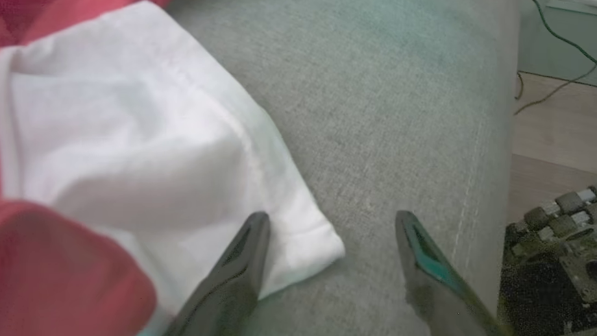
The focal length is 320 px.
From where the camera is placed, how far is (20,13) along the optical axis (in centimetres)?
14.5

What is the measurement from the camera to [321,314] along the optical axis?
8.3 cm

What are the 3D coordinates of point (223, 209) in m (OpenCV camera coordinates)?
(-0.024, 0.013, 0.103)

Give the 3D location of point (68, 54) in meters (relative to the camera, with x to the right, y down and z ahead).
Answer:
(-0.087, -0.043, 0.130)

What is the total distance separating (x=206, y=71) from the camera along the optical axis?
128 mm

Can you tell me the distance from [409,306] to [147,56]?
0.132 meters

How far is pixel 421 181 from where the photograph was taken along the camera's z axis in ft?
0.374

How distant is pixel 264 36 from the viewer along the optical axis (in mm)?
162

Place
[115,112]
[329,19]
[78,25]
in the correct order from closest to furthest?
[115,112] → [78,25] → [329,19]

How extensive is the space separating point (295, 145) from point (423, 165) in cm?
5.0

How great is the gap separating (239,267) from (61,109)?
0.280 feet

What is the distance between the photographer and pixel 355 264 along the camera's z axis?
0.304 ft

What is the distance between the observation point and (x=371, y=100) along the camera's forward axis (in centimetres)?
13.9

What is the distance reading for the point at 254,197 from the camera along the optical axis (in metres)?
0.104

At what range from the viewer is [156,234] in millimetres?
97

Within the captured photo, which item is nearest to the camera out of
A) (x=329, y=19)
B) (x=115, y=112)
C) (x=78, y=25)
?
(x=115, y=112)

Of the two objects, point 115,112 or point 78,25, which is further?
point 78,25

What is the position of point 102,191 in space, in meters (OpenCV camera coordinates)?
(-0.055, 0.007, 0.093)

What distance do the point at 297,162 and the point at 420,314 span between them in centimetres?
6.4

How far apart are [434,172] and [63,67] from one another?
14.5 centimetres

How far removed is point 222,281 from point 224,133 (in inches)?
2.01

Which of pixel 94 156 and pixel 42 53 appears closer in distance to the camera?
pixel 94 156

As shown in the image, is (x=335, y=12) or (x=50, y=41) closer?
(x=50, y=41)
